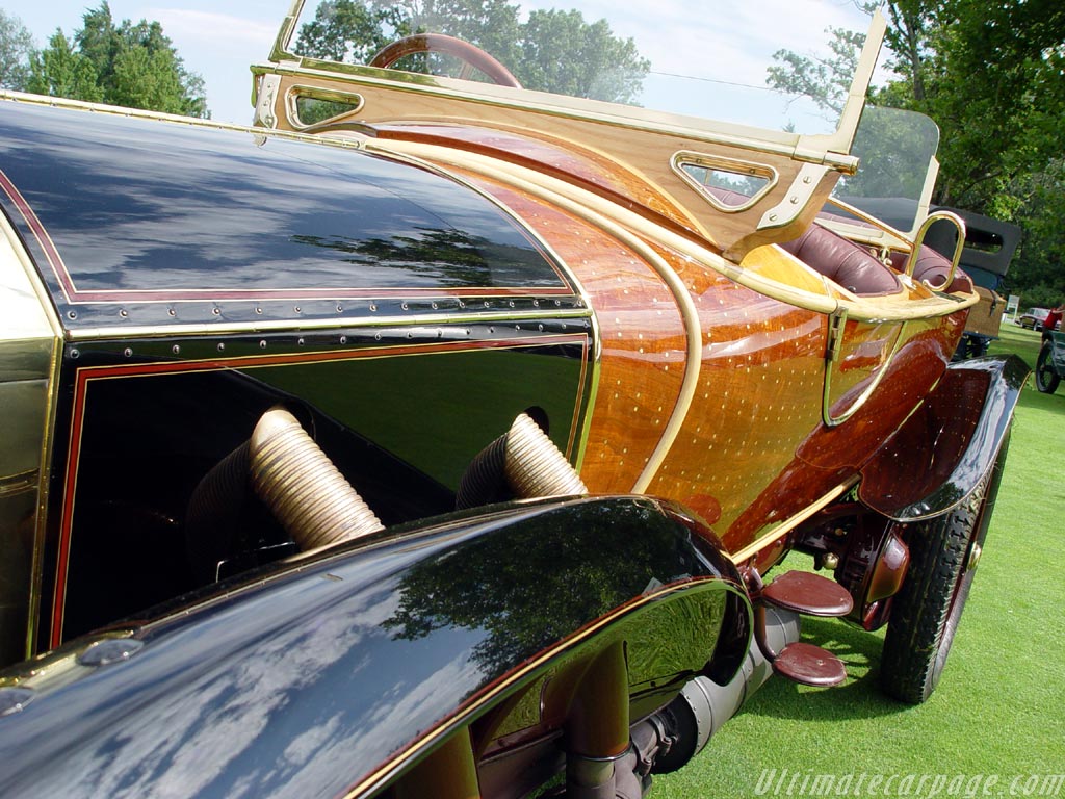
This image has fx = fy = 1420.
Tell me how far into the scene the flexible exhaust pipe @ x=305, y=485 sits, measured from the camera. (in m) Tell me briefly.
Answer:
Roughly 2.01 metres.
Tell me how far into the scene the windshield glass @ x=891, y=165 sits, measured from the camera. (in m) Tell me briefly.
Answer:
Roughly 4.42 metres.
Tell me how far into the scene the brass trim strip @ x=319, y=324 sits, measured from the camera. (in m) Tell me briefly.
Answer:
Roughly 2.02 metres.
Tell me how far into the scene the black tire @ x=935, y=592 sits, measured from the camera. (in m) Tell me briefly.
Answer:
Roughly 3.46 metres.
